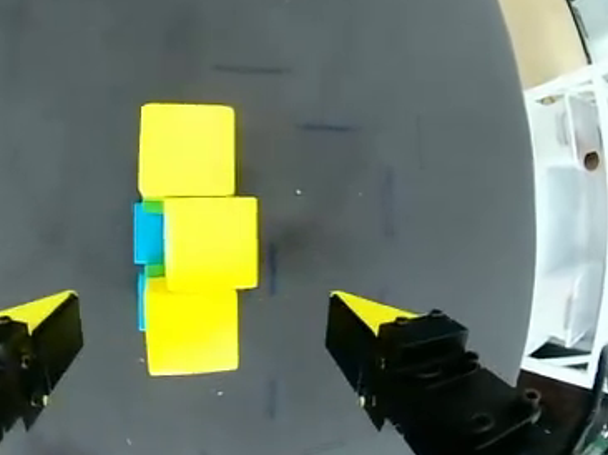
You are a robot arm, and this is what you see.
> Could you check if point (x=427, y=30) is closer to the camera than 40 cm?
Yes.
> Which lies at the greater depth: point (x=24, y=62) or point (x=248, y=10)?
Point (x=248, y=10).
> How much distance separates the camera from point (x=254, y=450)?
Approximately 21.2 cm.
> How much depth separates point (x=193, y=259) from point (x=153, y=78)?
Approximately 7.2 cm.
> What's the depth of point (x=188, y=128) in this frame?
Approximately 10.4 cm.
